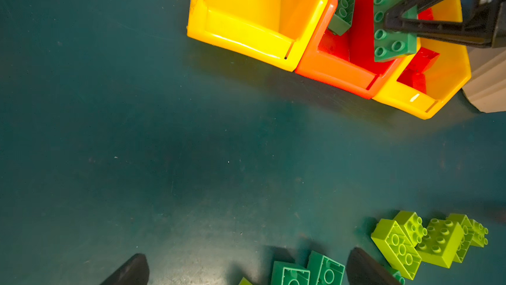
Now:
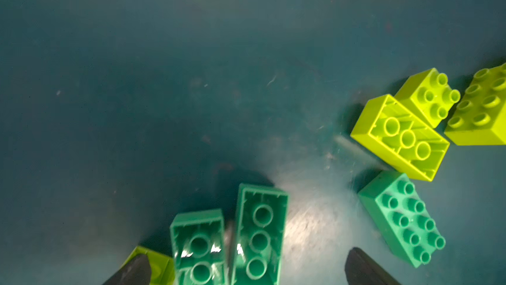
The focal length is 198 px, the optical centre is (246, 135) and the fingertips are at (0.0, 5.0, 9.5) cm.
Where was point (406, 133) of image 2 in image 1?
[401, 246]
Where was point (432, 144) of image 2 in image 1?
[413, 256]
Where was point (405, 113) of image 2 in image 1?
[402, 233]
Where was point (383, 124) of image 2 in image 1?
[391, 237]
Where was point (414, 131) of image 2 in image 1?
[405, 245]
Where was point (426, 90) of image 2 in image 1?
[412, 224]
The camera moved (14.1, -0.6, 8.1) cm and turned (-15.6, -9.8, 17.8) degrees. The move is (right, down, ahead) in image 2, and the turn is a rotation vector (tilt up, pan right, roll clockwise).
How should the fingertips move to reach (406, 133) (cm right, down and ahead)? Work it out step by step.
Same point in image 1: (401, 246)
Lens distortion: small
Without the rotation = (401, 246) rotated by (15.6, 9.8, -17.8) degrees = (470, 136)
Shift in x = 470 - 406 = 64 px
Pixels from centre = 470 - 246 = 224 px
Depth = (focal length · move right - pixels from centre · move ahead) / shift = (198 · 14.1 - 224 · 8.1) / 64 = (2791.8 - 1814.4) / 64 = 977.4 / 64 = 15.3 cm
Right of the camera = (x - centre x) · depth / focal length = (406 - 246) · 15.3 / 198 = 12.4 cm
Down from the camera = (y - centre y) · depth / focal length = (133 - 135) · 15.3 / 198 = -0.2 cm
From the fingertips = (right, down, depth) - fingertips = (12.4, -0.2, 15.3) - (0.0, 5.0, 9.5) = (12.4, -5.2, 5.8) cm
If I closed now, would that point be between the fingertips? no
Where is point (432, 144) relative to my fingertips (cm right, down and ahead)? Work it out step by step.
Same point in image 1: (413, 256)
Lens distortion: small
Without the rotation = (413, 256) rotated by (15.6, 9.8, -17.8) degrees = (486, 143)
Shift in x = 486 - 432 = 54 px
Pixels from centre = 486 - 246 = 240 px
Depth = (focal length · move right - pixels from centre · move ahead) / shift = (198 · 14.1 - 240 · 8.1) / 54 = (2791.8 - 1944) / 54 = 847.8 / 54 = 15.7 cm
Right of the camera = (x - centre x) · depth / focal length = (432 - 246) · 15.7 / 198 = 14.7 cm
Down from the camera = (y - centre y) · depth / focal length = (144 - 135) · 15.7 / 198 = 0.7 cm
From the fingertips = (right, down, depth) - fingertips = (14.7, 0.7, 15.7) - (0.0, 5.0, 9.5) = (14.7, -4.3, 6.2) cm
If I closed now, would that point be between the fingertips? no
